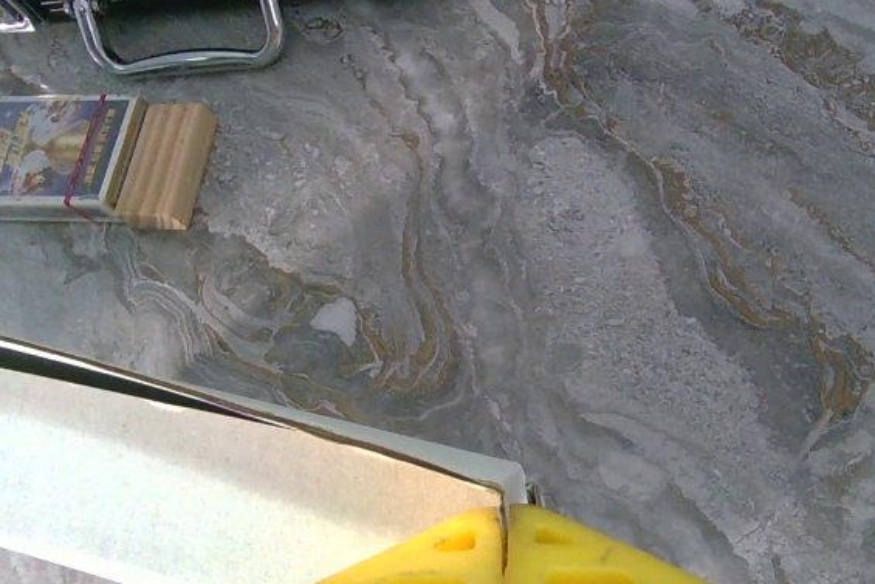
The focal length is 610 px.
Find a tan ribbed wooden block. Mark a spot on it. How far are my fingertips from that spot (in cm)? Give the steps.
Where the fingertips would meet: pixel (504, 541), depth ≈ 9.3 cm
Tan ribbed wooden block: pixel (163, 180), depth ≈ 27.2 cm
Forward = object depth - fingertip depth = 27.2 - 9.3 = 17.9 cm
Right of the fingertips ≈ -15.3 cm
Down from the fingertips ≈ -9.5 cm
Straight-line distance = sqrt(forward^2 + right^2 + down^2) = sqrt(17.9^2 + (-15.3)^2 + (-9.5)^2) = 25.4 cm
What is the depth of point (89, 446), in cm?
11.0
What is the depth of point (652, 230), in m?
0.253
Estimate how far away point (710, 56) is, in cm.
27.8
